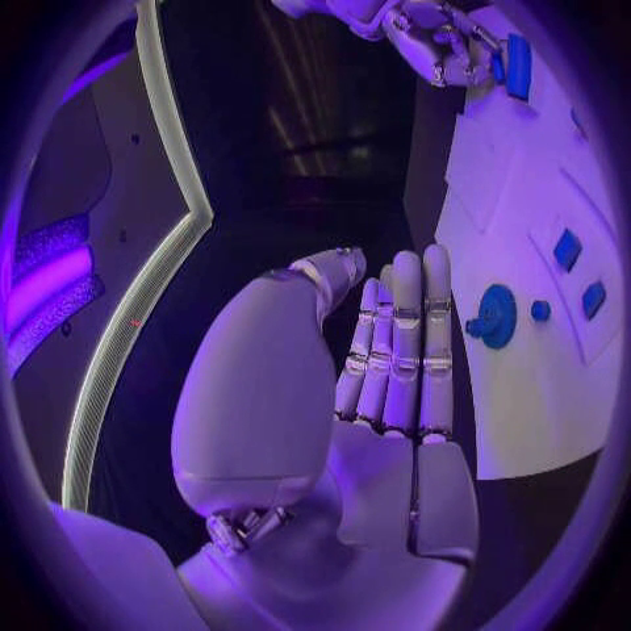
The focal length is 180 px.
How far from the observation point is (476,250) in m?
0.196
